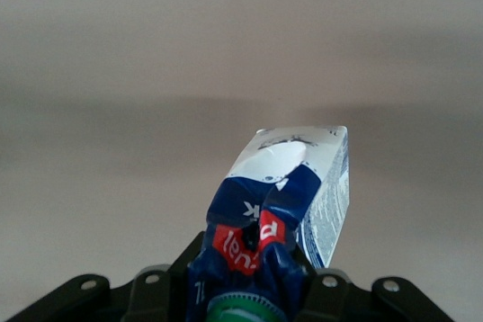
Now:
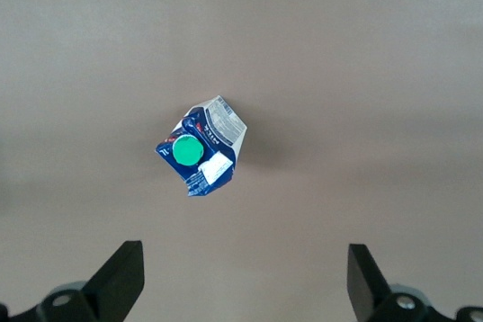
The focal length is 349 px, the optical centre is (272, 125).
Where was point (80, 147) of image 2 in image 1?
[96, 96]
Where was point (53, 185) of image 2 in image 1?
[64, 141]
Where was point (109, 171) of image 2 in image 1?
[135, 129]
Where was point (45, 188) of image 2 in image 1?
[54, 143]
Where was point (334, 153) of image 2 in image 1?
[439, 130]
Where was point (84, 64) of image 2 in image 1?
out of view
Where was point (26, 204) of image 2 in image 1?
[32, 160]
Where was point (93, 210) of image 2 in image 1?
[116, 175]
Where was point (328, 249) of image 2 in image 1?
[405, 242]
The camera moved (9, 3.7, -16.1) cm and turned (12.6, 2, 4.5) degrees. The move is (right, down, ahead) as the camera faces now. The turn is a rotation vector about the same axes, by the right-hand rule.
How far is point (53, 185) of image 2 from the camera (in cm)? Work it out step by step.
In image 1: (64, 141)
Lens distortion: small
With the camera's turn undone = (64, 141) rotated by (-12.6, -2, -4.5) degrees = (43, 239)
Disparity in y = 239 − 185 = 54 px
Pixels from centre = 239 − 125 = 114 px
Depth = (focal length × move down − pixels from centre × move ahead) / disparity = (349 × 3.7 − 114 × (-16.1)) / 54 = (1291.3 − (-1835.4)) / 54 = 3126.7 / 54 = 57.9 cm
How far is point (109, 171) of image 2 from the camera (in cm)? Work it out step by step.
In image 1: (135, 129)
Lens distortion: small
With the camera's turn undone = (135, 129) rotated by (-12.6, -2, -4.5) degrees = (120, 220)
Disparity in y = 220 − 171 = 49 px
Pixels from centre = 220 − 125 = 95 px
Depth = (focal length × move down − pixels from centre × move ahead) / disparity = (349 × 3.7 − 95 × (-16.1)) / 49 = (1291.3 − (-1529.5)) / 49 = 2820.8 / 49 = 57.6 cm
